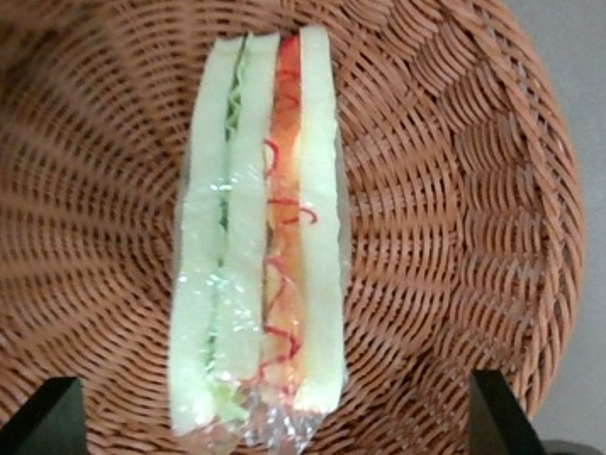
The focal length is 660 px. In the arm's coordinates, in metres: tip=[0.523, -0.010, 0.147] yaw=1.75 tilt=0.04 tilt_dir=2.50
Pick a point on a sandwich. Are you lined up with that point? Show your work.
Sandwich: pixel (263, 245)
Going straight down, the gripper lands at: (320, 339)
Gap right in the image ≈ -0.017 m
Gap up in the image ≈ 0.022 m
Image right, in the arm's axes = (cos(yaw), sin(yaw)) = (cos(1.75), sin(1.75)) = (-0.178, 0.984)
Image up, in the arm's axes = (-sin(yaw), cos(yaw)) = (-0.984, -0.178)
Move = gap right × image right + gap up × image up = -0.017 × (-0.178, 0.984) + 0.022 × (-0.984, -0.178) = (-0.019, -0.021) m
New position = tip + move = (0.523, -0.010) + (-0.019, -0.021) = (0.504, -0.031) m
Distance to move = √((-0.019)² + (-0.021)²) = 0.028 m
Lined up (within 0.02 m)? 0.028 ≥ 0.02, so no
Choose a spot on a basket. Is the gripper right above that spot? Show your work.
Basket: pixel (22, 175)
Going straight down, the gripper lands at: (320, 339)
Gap right in the image ≈ -0.130 m
Gap up in the image ≈ 0.033 m
Image right, in the arm's axes = (cos(yaw), sin(yaw)) = (cos(1.75), sin(1.75)) = (-0.178, 0.984)
Image up, in the arm's axes = (-sin(yaw), cos(yaw)) = (-0.984, -0.178)
Move = gap right × image right + gap up × image up = -0.130 × (-0.178, 0.984) + 0.033 × (-0.984, -0.178) = (-0.009, -0.134) m
New position = tip + move = (0.523, -0.010) + (-0.009, -0.134) = (0.514, -0.144) m
Distance to move = √((-0.009)² + (-0.134)²) = 0.134 m
Lined up (within 0.02 m)? 0.134 ≥ 0.02, so no
